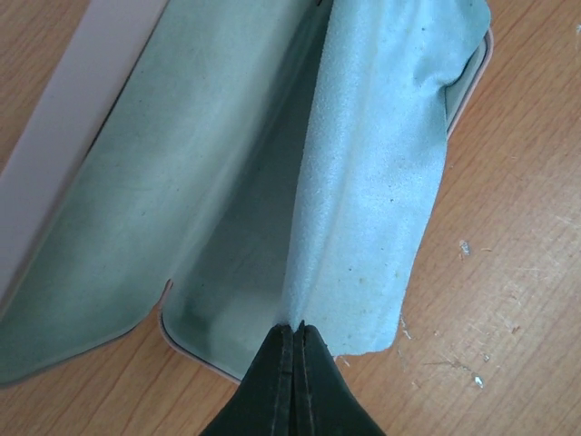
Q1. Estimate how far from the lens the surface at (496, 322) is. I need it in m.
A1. 0.142

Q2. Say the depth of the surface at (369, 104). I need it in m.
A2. 0.117

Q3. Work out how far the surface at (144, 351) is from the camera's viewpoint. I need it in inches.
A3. 5.8

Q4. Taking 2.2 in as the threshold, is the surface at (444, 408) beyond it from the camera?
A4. yep

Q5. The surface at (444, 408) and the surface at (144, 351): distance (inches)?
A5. 4.9

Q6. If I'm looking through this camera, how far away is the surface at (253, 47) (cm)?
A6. 11.1

